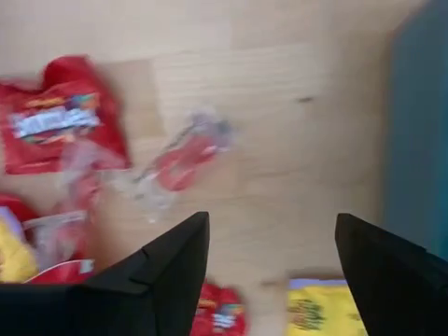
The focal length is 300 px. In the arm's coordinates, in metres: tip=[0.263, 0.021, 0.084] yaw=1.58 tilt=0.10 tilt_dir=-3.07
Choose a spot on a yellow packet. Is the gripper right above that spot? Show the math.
Yellow packet: at (324, 315)
Going straight down, the gripper lands at: (262, 163)
Error right in the image ≈ 0.045 m
Error up in the image ≈ -0.110 m
Image right, in the arm's axes = (cos(yaw), sin(yaw)) = (cos(1.58), sin(1.58)) = (-0.009, 1.000)
Image up, in the arm's axes = (-sin(yaw), cos(yaw)) = (-1.000, -0.009)
Move = error right * image right + error up * image up = 0.045 * (-0.009, 1.000) + (-0.110) * (-1.000, -0.009) = (0.110, 0.046) m
Goal = tip + move = (0.263, 0.021) + (0.110, 0.046) = (0.373, 0.067) m
Distance to move = sqrt(0.110^2 + 0.046^2) = 0.119 m
Lined up (within 0.02 m)? 0.119 >= 0.02, so no
